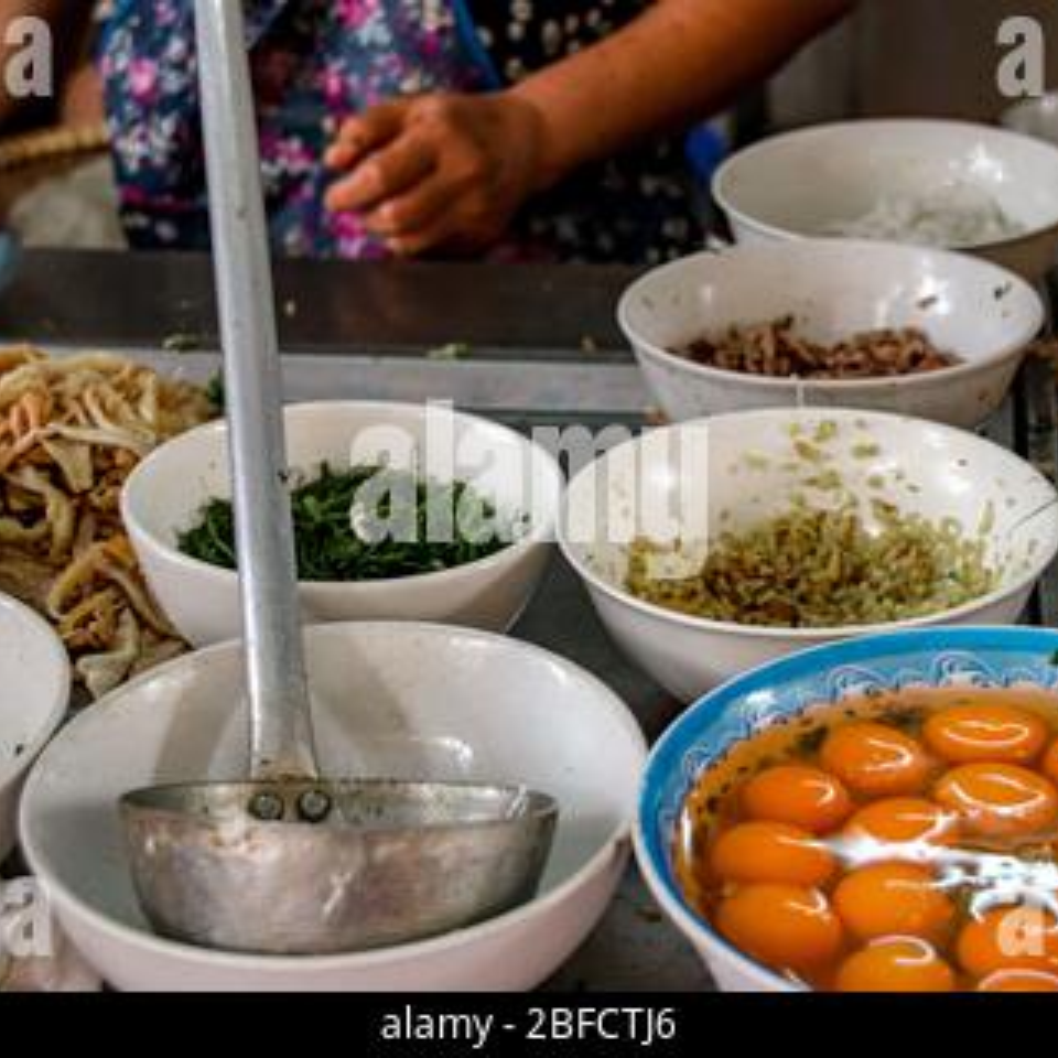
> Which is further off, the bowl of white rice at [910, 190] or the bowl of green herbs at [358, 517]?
The bowl of white rice.
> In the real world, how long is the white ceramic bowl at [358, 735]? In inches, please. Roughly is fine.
8 in.
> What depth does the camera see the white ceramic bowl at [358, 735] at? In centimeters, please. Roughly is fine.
86 cm.
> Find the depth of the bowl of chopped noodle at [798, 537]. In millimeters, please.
938 mm.
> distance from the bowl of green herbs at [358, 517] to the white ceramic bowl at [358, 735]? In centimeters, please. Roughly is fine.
10 cm.
